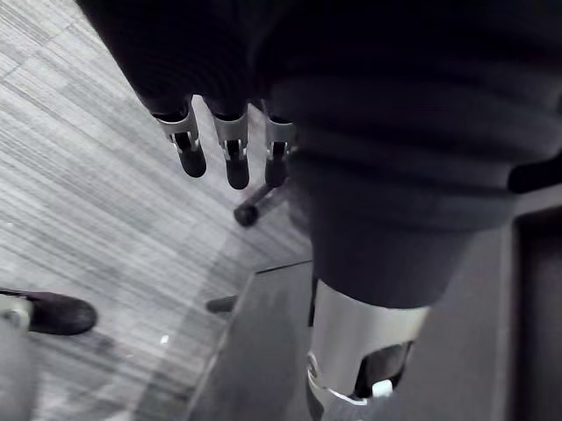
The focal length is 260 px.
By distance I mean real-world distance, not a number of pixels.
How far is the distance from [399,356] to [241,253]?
0.645 m

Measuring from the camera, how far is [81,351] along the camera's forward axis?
1.632 feet

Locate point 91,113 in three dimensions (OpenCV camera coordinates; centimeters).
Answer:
(-42.8, -23.1, 57.8)

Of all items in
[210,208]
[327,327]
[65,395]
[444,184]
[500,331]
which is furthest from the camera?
[210,208]

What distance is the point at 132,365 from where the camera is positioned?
53.6 centimetres

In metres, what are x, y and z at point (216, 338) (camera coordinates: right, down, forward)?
(-0.170, 0.283, 0.632)

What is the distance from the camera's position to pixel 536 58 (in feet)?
0.127

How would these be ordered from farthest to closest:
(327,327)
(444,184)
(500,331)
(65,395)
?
(65,395), (500,331), (327,327), (444,184)

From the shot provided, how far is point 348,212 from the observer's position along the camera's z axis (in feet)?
0.190

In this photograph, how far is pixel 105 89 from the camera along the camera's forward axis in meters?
0.603

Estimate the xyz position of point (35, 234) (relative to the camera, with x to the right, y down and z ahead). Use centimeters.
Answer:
(-46.8, 2.8, 49.0)

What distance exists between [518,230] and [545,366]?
8.0 cm

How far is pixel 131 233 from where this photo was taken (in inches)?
22.60

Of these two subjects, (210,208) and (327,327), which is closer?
(327,327)

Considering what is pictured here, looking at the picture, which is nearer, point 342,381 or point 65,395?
point 342,381

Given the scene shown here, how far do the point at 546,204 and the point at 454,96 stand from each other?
0.175 m

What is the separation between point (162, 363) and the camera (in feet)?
1.853

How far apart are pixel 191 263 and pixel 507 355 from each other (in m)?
0.602

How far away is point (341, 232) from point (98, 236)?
0.624 metres

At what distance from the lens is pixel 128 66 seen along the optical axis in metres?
0.063

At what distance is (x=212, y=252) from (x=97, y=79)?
47.0 cm

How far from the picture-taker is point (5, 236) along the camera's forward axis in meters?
0.468
